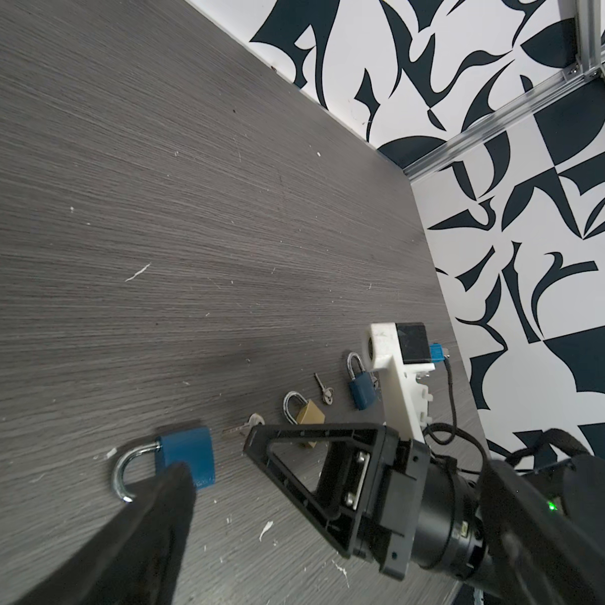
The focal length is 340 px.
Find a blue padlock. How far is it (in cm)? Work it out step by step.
Position in the image: (363, 383)
Edges: (356, 353), (366, 408)
Apparent span = sqrt((366 - 356)^2 + (408 - 353)^2) = 56 px
Actual span ≈ 6.6 cm
Distance = focal length * actual span / apparent span = 340 * 6.6 / 56 = 40.1 cm
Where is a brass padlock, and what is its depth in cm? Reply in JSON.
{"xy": [312, 408], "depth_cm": 34.1}
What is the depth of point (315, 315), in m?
0.408
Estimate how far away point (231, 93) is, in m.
0.416
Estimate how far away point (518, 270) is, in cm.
76.3
